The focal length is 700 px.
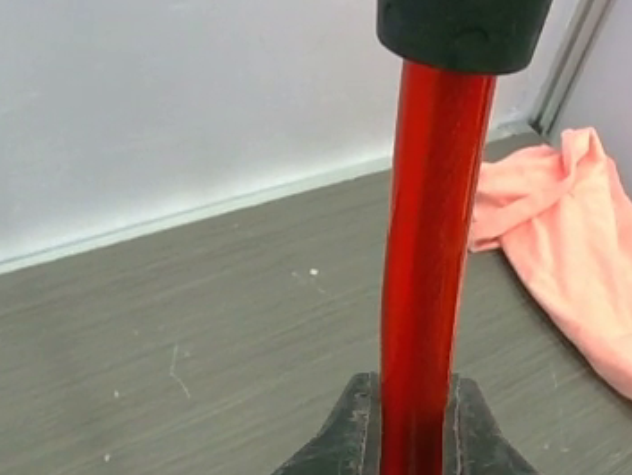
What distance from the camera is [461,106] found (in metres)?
0.089

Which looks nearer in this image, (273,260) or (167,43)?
(167,43)

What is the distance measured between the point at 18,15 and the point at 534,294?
508 mm

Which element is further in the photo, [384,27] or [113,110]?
[113,110]

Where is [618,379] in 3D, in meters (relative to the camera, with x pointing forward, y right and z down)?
(0.638, 0.292, 0.136)

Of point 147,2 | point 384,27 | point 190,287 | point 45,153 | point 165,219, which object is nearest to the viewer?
point 384,27

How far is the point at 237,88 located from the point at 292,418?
12.28 inches

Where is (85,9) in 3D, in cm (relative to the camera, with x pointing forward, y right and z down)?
(57.4, -17.0, -16.9)

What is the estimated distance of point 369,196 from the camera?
80.1 cm

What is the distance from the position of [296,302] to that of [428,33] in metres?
0.611

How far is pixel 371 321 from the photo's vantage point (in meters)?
0.678

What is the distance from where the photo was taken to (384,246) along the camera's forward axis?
75.1 centimetres

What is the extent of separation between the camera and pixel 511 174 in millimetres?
771

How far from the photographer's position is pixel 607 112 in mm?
880

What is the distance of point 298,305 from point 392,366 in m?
0.573

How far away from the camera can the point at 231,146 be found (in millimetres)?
738

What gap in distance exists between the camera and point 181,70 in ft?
2.134
